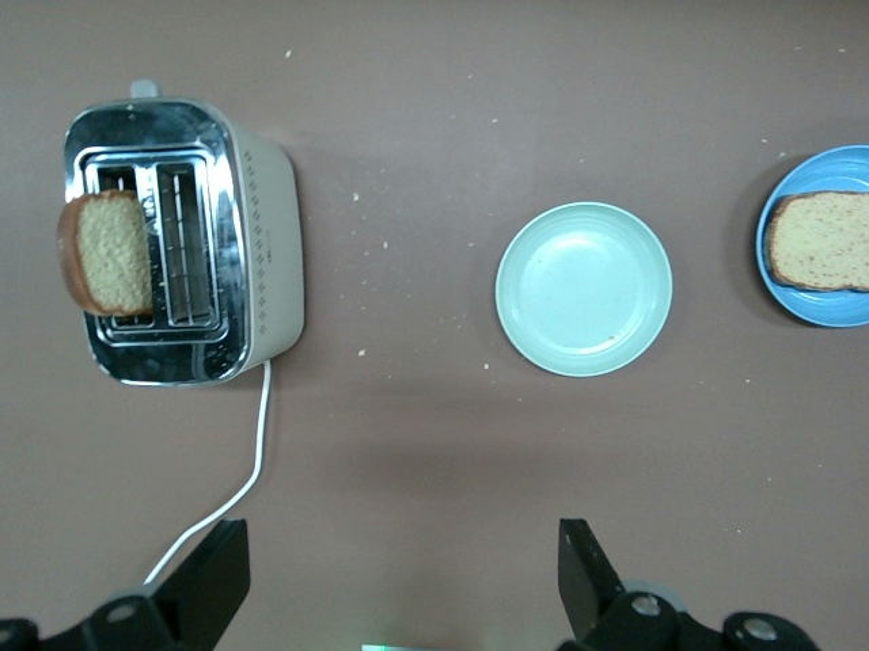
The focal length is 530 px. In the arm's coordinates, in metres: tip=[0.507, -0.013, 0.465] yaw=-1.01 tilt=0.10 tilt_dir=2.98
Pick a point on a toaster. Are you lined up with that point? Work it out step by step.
Toaster: at (212, 183)
Going straight down, the gripper lands at: (456, 319)
Gap right in the picture: about -0.199 m
Gap up in the picture: about 0.144 m
Picture right, in the arm's axes = (cos(yaw), sin(yaw)) = (cos(-1.01), sin(-1.01)) = (0.532, -0.847)
Picture up, in the arm's axes = (-sin(yaw), cos(yaw)) = (0.847, 0.532)
Move = gap right * picture right + gap up * picture up = -0.199 * (0.532, -0.847) + 0.144 * (0.847, 0.532) = (0.016, 0.245) m
Target = tip + move = (0.507, -0.013) + (0.016, 0.245) = (0.523, 0.232) m
Length of the move = sqrt(0.016^2 + 0.245^2) = 0.246 m
Lined up (within 0.02 m)? 0.246 >= 0.02, so no
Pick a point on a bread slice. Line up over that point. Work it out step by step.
Bread slice: at (101, 227)
Going straight down, the gripper lands at: (456, 319)
Gap right in the picture: about -0.283 m
Gap up in the picture: about 0.108 m
Picture right, in the arm's axes = (cos(yaw), sin(yaw)) = (cos(-1.01), sin(-1.01)) = (0.532, -0.847)
Picture up, in the arm's axes = (-sin(yaw), cos(yaw)) = (0.847, 0.532)
Move = gap right * picture right + gap up * picture up = -0.283 * (0.532, -0.847) + 0.108 * (0.847, 0.532) = (-0.059, 0.297) m
Target = tip + move = (0.507, -0.013) + (-0.059, 0.297) = (0.448, 0.284) m
Length of the move = sqrt((-0.059)^2 + 0.297^2) = 0.303 m
Lined up before the move (within 0.02 m)? 0.303 >= 0.02, so no
